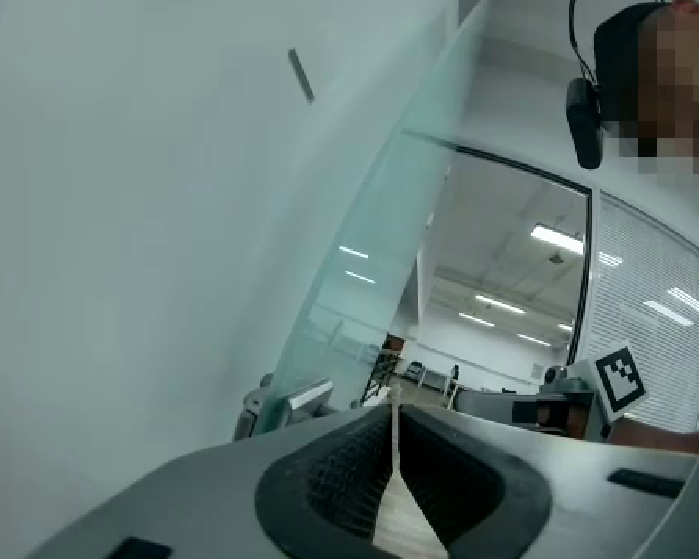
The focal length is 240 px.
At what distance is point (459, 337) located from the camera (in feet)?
13.54

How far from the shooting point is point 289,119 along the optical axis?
11.57 inches

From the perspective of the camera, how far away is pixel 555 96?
1047 millimetres

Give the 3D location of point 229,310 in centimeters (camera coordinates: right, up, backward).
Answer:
(-16.8, -4.2, -32.1)

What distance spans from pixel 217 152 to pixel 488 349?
482.5cm

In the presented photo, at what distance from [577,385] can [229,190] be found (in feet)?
1.37

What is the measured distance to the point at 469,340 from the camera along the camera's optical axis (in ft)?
13.31

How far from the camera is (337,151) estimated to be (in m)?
0.41

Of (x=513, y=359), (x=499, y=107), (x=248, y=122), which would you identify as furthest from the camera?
(x=513, y=359)

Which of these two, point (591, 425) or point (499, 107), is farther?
point (499, 107)

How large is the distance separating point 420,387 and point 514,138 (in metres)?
4.50

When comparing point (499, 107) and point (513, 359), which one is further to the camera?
point (513, 359)

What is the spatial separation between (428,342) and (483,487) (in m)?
4.63

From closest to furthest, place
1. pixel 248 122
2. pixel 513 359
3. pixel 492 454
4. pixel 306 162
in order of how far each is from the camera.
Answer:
1. pixel 492 454
2. pixel 248 122
3. pixel 306 162
4. pixel 513 359

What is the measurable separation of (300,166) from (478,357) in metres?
4.67

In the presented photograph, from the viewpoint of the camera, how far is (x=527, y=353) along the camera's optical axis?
3.63 metres

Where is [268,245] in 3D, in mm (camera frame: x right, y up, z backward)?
(-120, 51, -352)

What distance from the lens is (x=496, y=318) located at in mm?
3950

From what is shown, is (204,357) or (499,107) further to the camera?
(499,107)

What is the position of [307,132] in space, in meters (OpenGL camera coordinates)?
(-0.068, 0.222, -0.334)

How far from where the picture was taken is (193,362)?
11.08 inches

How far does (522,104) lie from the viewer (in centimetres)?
109.9

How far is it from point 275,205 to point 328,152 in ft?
0.47
